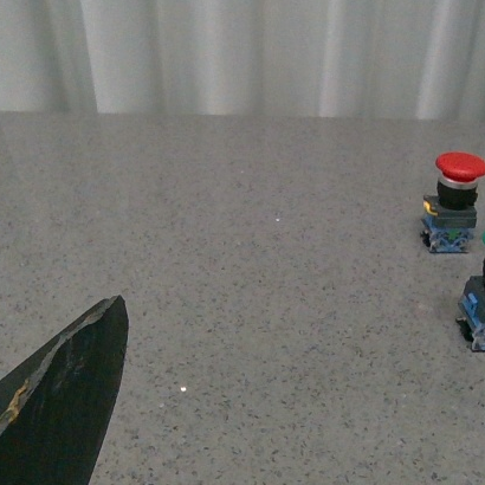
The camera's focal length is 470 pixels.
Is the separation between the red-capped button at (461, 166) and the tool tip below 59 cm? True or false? True.
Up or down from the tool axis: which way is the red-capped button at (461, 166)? Down.
